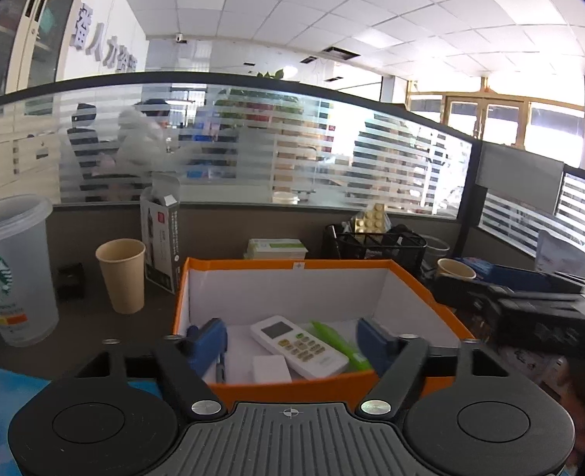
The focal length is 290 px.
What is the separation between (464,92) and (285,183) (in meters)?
4.817

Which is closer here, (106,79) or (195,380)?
(195,380)

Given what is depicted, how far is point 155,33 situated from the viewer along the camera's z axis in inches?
129.92

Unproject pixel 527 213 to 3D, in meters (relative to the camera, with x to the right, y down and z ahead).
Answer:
(0.524, -0.062, 0.488)

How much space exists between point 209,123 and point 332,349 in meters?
0.379

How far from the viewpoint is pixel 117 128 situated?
381 millimetres

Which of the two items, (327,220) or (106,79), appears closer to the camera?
(106,79)

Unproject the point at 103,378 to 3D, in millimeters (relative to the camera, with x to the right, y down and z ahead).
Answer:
(-53, 38, 61)

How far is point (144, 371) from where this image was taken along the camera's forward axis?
78 mm

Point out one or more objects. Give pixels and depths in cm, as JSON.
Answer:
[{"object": "white remote control", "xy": [298, 346], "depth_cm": 32.8}, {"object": "paper cup", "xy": [122, 274], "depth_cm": 34.0}, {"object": "orange-rimmed white box", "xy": [291, 265], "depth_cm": 36.9}, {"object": "green tube", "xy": [340, 344], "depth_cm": 34.5}, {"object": "small white block", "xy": [271, 368], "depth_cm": 29.1}]

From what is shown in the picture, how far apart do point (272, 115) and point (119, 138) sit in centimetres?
25.6

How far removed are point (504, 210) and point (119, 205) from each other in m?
0.806

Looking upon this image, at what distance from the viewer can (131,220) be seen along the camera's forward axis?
43.3cm

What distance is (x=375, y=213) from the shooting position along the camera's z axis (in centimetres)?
56.2

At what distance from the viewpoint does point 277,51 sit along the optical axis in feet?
14.225

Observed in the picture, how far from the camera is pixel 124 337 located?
324mm

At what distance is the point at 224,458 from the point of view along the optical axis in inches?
1.63

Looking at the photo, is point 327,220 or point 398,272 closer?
point 398,272
